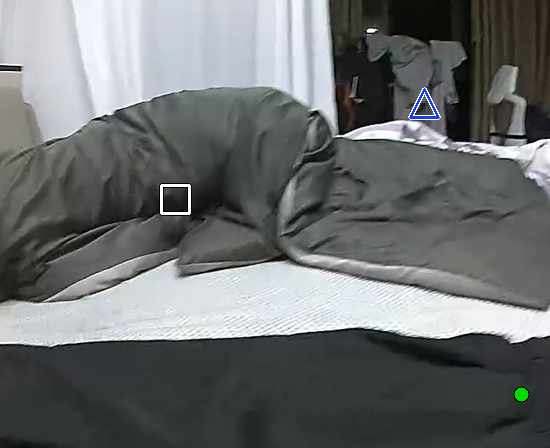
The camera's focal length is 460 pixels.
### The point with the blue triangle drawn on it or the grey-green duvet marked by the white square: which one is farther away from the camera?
point with the blue triangle drawn on it

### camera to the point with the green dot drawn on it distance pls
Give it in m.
0.30

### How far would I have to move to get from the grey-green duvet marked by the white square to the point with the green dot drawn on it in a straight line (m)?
0.75

